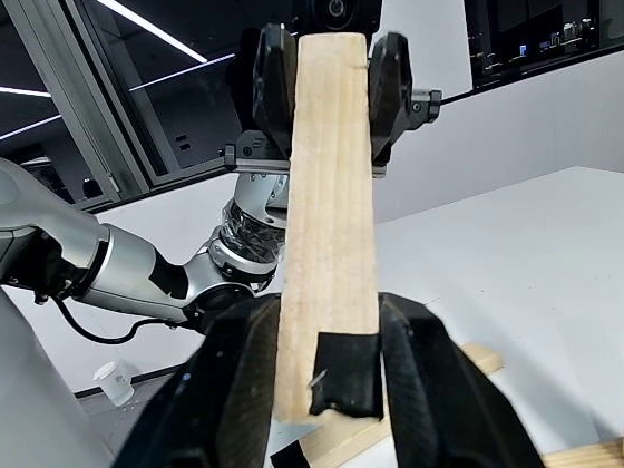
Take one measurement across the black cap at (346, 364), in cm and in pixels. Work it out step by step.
Physical span ≈ 2.2 cm
Opposite edges: (346, 333), (346, 415)
Span in the image = 415 − 333 = 82 px
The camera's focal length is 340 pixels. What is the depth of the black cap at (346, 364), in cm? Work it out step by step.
Distance = focal length × physical span / span in the image = 340 × 2.2 / 82 = 9.1 cm
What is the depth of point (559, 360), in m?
0.33
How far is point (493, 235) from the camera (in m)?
0.62
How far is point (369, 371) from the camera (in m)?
0.09
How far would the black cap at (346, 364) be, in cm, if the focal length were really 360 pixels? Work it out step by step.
Distance = focal length × physical span / span in the image = 360 × 2.2 / 82 = 9.7 cm
